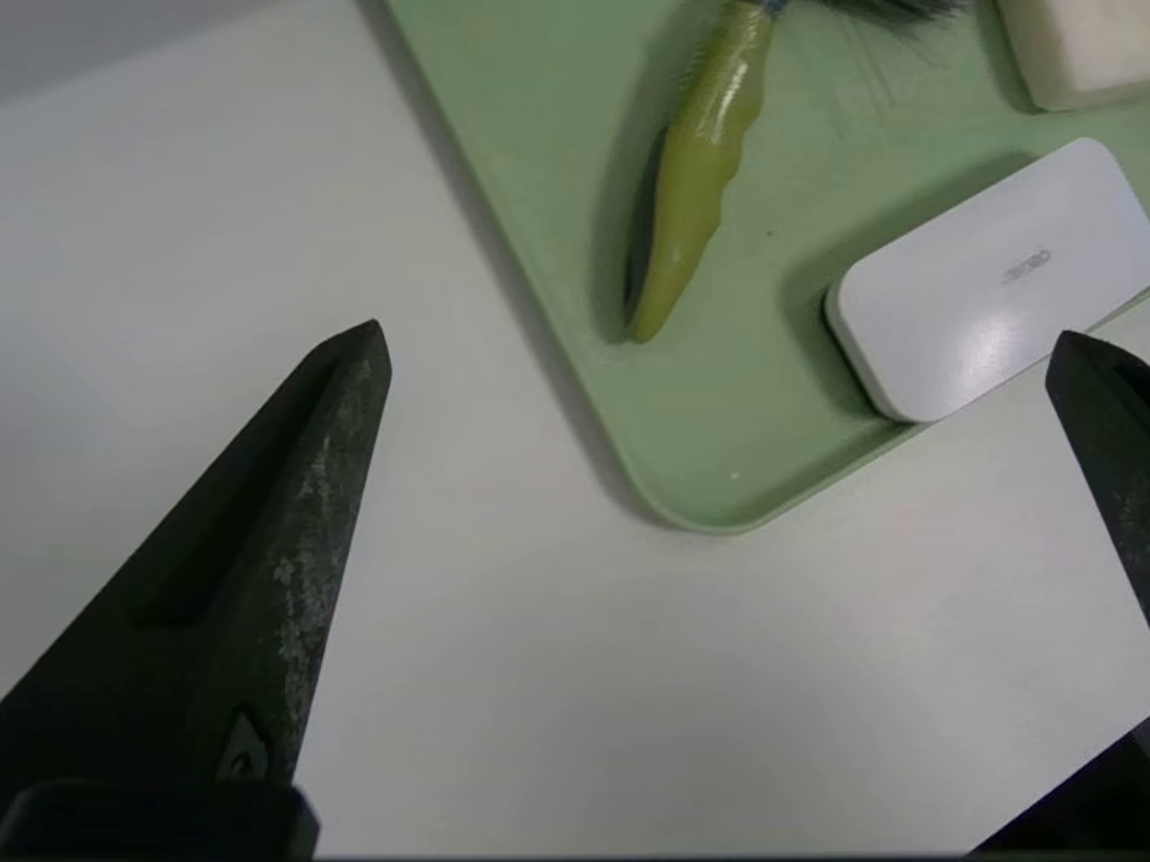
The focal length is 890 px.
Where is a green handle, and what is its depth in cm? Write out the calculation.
Location: (719, 109)
Edges: (633, 338), (755, 6)
Span in pixels = √((755 − 633)² + (338 − 6)²) = 354 px
Real span ≈ 11.7 cm
Depth = focal length × real span ÷ span in pixels = 890 × 11.7 ÷ 354 = 29.4 cm
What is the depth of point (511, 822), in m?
0.277
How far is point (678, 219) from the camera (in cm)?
28.1
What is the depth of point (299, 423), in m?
0.098
